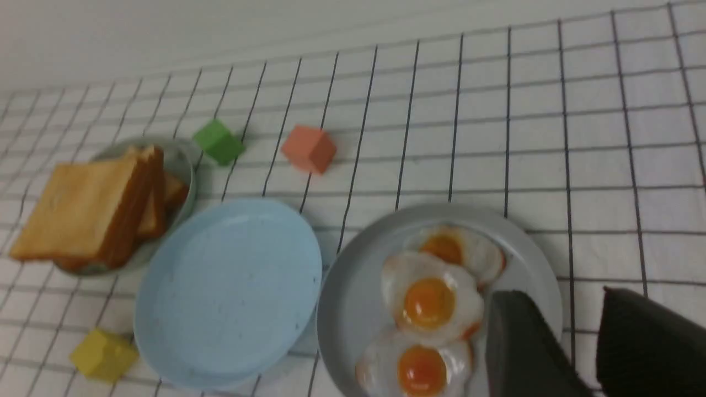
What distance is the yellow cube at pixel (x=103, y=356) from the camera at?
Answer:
432 millimetres from the camera.
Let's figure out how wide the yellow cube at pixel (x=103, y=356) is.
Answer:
46 millimetres
